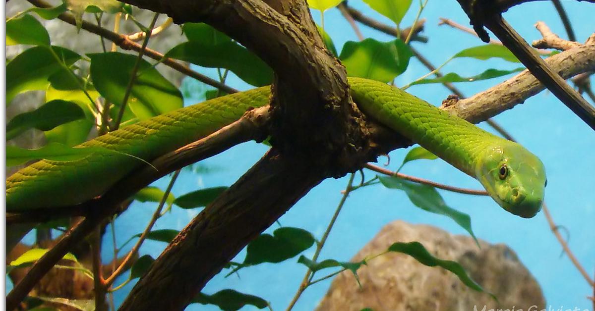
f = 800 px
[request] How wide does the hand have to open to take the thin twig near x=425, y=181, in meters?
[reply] approx. 0.003 meters
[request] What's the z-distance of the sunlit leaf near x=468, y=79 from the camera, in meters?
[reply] approx. 0.416 meters
